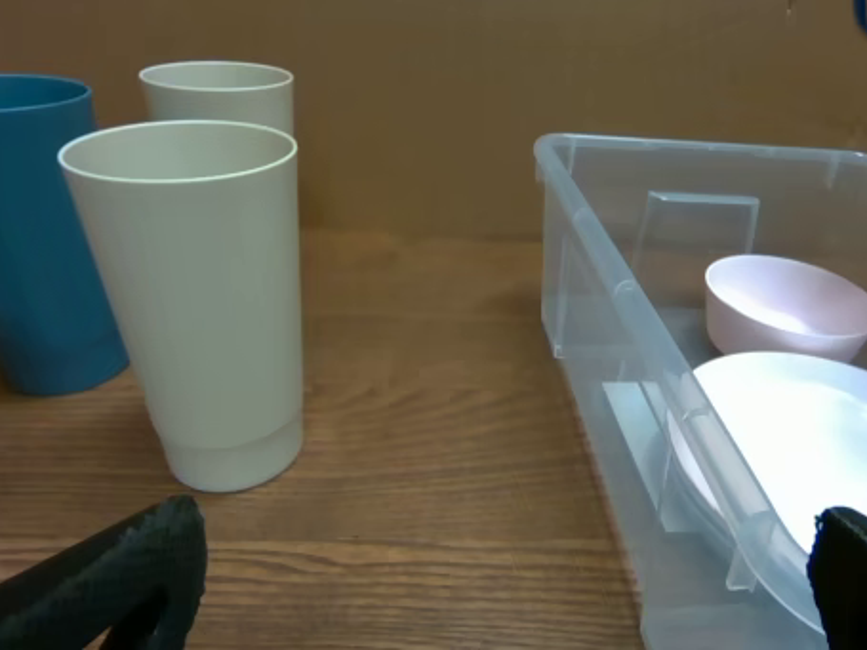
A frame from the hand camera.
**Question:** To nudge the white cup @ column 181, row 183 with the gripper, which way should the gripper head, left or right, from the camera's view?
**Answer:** left

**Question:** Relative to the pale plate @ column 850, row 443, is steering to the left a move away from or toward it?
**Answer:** away from

